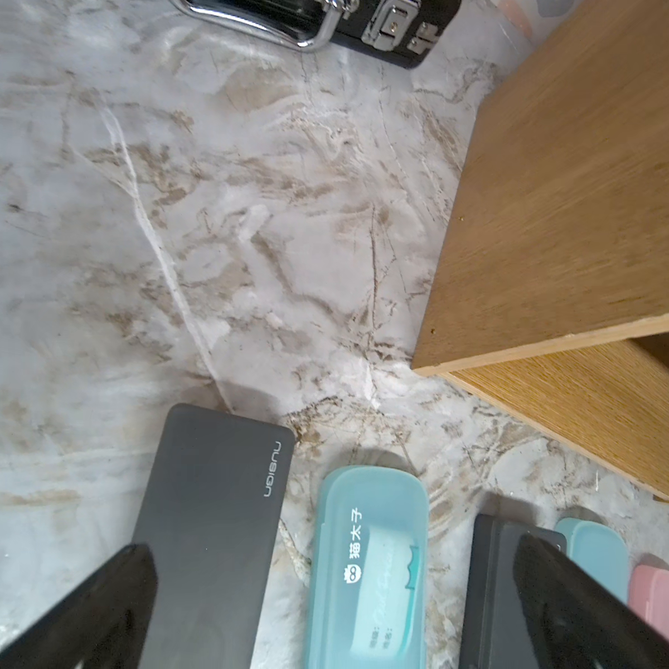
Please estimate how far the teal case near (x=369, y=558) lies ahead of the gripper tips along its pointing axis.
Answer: about 8.4 centimeters
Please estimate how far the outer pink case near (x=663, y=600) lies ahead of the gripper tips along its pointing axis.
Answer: about 13.6 centimeters
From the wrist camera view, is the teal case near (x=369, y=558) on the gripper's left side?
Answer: no
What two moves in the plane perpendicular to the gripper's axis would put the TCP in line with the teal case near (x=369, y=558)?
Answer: 2.0 centimeters right and 11.7 centimeters down
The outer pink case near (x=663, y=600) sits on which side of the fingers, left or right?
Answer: right
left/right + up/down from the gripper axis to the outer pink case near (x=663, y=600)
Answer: 28.8 centimeters right and 24.4 centimeters down
